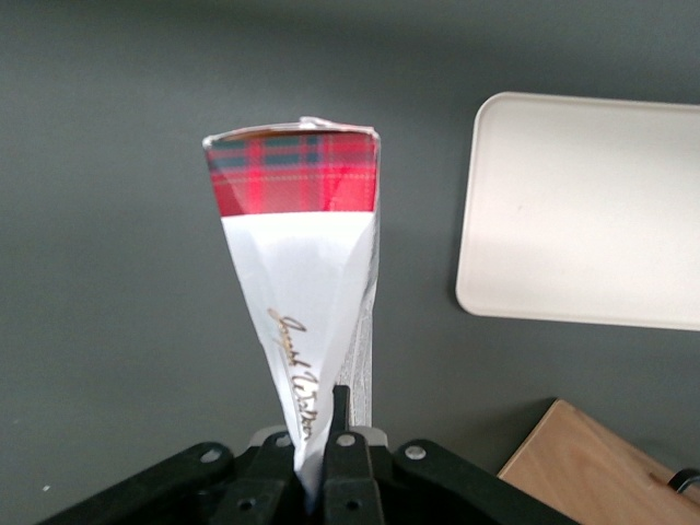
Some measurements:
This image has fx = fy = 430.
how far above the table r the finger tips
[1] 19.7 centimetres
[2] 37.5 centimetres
[2]
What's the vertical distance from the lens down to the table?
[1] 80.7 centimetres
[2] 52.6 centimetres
[2]
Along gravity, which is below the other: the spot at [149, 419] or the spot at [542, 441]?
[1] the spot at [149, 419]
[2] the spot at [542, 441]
[1]
